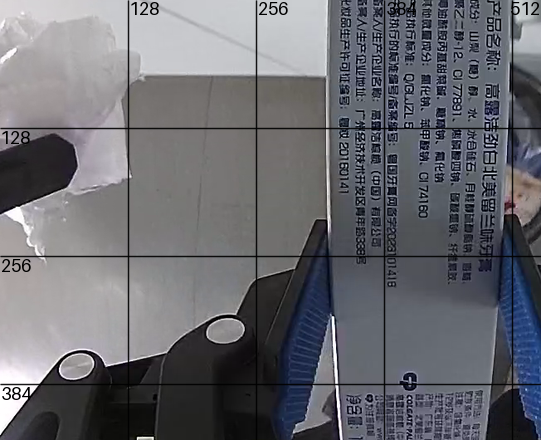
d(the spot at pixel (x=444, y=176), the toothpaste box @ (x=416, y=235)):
1.4cm
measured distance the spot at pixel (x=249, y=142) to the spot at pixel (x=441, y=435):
90.7cm
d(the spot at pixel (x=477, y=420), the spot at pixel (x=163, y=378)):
8.7cm
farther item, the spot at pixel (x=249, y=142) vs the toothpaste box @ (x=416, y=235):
The spot at pixel (x=249, y=142)
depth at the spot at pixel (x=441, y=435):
12.4cm
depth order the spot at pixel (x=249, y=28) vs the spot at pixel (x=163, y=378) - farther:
The spot at pixel (x=249, y=28)
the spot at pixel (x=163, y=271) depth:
114.1cm
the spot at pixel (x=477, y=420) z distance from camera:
12.1cm
